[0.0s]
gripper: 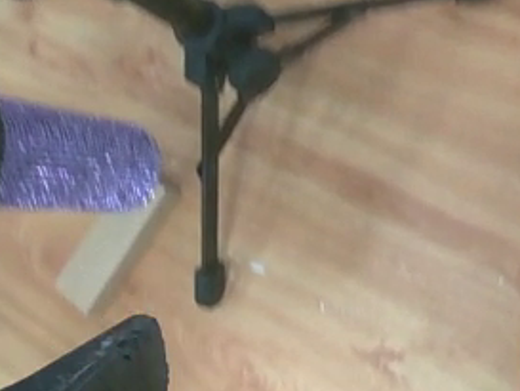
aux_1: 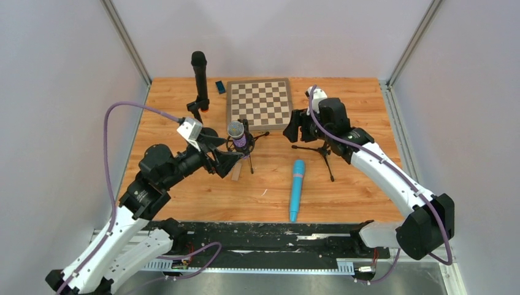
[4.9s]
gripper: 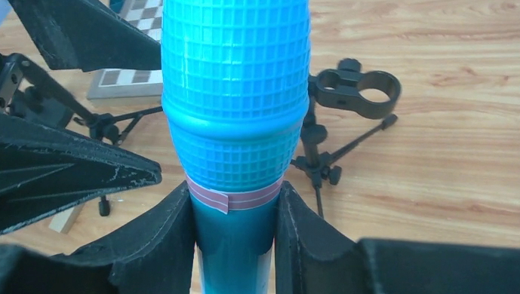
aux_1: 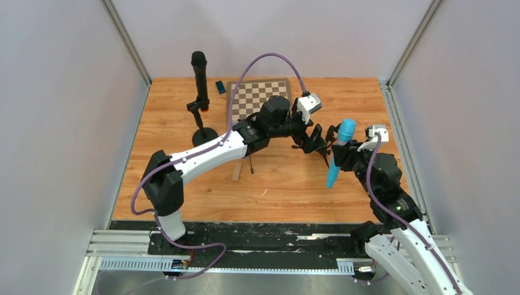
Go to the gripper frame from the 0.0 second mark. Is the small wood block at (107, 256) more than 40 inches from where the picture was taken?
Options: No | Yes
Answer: No
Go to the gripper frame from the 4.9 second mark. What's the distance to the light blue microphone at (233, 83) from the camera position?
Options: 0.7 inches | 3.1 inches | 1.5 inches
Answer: 3.1 inches
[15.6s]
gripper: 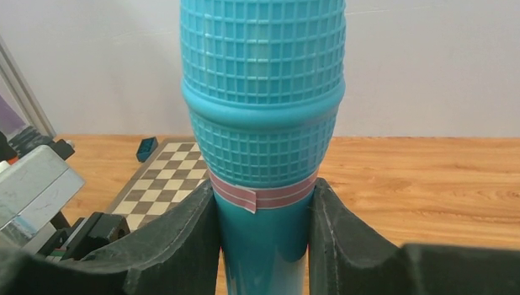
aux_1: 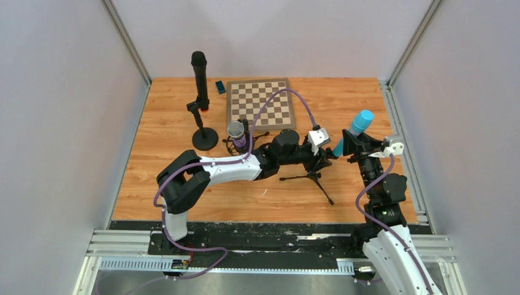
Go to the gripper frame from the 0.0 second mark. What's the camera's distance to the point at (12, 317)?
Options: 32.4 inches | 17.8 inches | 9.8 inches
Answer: 17.8 inches
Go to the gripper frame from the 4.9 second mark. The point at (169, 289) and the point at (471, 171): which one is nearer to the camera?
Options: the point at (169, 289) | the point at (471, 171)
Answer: the point at (169, 289)
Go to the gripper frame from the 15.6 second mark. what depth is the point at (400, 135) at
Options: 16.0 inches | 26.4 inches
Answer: 26.4 inches
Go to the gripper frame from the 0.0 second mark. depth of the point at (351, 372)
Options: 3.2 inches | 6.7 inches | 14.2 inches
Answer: 14.2 inches
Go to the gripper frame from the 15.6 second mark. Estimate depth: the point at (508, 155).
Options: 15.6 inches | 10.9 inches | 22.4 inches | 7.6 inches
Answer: 22.4 inches
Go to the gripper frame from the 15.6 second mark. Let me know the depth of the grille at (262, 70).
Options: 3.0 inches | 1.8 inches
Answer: 3.0 inches
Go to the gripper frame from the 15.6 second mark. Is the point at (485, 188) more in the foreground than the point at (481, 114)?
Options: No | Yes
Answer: Yes
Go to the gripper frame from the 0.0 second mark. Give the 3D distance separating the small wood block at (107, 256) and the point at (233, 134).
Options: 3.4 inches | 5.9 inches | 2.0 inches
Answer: 3.4 inches
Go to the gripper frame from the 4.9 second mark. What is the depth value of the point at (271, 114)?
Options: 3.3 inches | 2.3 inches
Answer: 3.3 inches
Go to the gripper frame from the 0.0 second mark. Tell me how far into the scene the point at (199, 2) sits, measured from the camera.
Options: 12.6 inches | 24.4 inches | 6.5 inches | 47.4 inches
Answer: 12.6 inches
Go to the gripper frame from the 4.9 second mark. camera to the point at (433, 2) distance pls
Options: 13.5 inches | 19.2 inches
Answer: 19.2 inches
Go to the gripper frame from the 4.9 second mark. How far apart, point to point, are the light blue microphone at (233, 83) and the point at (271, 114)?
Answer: 0.5 inches
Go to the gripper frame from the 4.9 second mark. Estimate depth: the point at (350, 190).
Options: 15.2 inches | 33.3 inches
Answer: 15.2 inches
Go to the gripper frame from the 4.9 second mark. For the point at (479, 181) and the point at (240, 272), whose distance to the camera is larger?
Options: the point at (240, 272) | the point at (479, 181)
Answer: the point at (479, 181)
